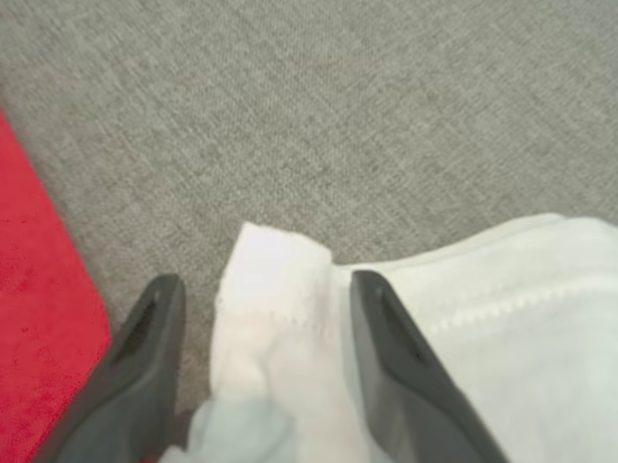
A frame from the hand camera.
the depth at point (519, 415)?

4.3 inches

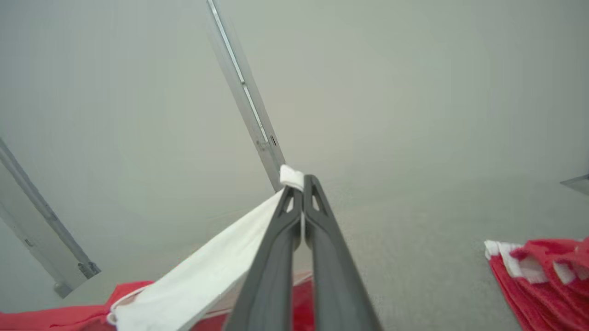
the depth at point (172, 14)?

24.6 inches

